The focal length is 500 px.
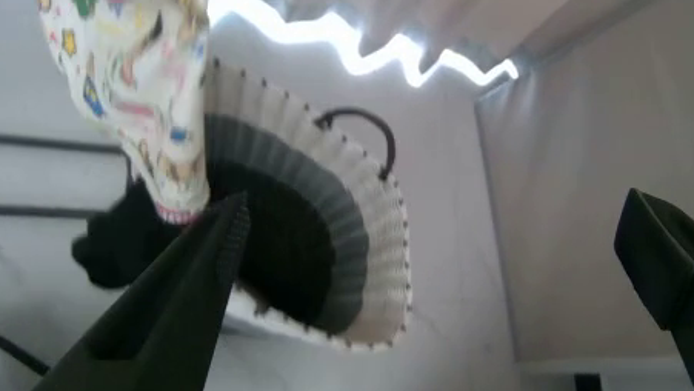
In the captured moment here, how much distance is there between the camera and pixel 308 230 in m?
1.066

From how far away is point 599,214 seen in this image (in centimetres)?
114.7

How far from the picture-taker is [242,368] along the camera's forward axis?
1.074 m

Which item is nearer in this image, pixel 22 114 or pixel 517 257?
pixel 22 114

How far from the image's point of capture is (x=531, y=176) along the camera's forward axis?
1.332m

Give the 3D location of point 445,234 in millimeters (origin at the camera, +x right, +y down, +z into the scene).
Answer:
(272, 107, 1341)

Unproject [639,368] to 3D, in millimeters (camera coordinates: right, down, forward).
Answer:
(636, 376, 1002)

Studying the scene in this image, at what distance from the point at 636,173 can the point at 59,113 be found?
1248 millimetres

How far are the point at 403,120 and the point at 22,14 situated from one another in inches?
34.72

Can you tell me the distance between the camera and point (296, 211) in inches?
41.98

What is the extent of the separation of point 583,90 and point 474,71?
1.286 feet

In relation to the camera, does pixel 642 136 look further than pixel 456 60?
No

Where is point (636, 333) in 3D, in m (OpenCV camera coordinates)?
(0.642, 0.305, 1.028)

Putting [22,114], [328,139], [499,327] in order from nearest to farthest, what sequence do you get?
[328,139], [22,114], [499,327]

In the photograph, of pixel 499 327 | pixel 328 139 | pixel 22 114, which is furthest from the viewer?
pixel 499 327

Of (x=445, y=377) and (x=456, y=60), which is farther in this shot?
(x=456, y=60)

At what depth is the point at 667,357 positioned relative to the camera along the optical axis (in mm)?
953

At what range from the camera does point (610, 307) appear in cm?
109.3

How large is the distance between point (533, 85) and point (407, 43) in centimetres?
37.3

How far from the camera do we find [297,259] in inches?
41.54

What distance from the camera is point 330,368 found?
3.741 ft

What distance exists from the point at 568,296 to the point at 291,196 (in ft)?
2.393

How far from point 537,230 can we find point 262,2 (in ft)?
2.988
